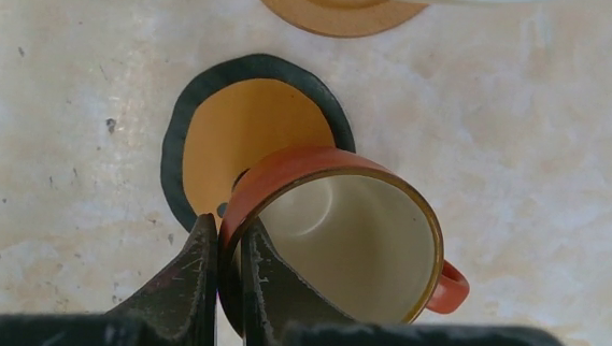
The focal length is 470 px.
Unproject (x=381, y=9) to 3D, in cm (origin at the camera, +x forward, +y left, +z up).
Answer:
(17.9, -2.8, 6.2)

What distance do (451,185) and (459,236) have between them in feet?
0.086

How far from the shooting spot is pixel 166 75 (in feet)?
0.590

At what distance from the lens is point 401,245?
156 mm

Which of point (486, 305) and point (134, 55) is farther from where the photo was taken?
point (486, 305)

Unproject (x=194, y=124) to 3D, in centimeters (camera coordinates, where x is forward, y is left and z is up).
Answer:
(18.6, 4.6, 2.0)

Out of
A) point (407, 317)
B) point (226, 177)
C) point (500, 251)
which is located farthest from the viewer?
point (500, 251)

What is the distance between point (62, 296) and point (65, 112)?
3.44 inches

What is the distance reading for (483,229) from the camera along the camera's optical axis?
0.223m

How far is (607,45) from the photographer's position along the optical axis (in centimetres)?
20.3

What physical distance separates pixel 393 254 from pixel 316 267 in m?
0.030

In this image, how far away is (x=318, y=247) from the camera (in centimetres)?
17.5

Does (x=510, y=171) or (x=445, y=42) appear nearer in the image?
(x=445, y=42)

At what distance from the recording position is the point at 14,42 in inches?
6.56

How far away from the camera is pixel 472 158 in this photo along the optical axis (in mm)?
211

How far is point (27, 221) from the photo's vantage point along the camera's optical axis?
190 millimetres

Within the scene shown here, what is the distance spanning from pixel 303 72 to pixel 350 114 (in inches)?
1.05

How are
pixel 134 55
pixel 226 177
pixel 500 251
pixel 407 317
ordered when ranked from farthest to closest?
pixel 500 251 > pixel 226 177 > pixel 134 55 > pixel 407 317

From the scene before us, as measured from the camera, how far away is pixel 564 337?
0.820 feet

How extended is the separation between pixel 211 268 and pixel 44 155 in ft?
0.407

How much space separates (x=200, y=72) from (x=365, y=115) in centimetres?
7.0

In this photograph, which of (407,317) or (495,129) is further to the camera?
(495,129)

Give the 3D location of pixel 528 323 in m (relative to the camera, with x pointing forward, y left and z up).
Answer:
(0.244, -0.108, -0.074)
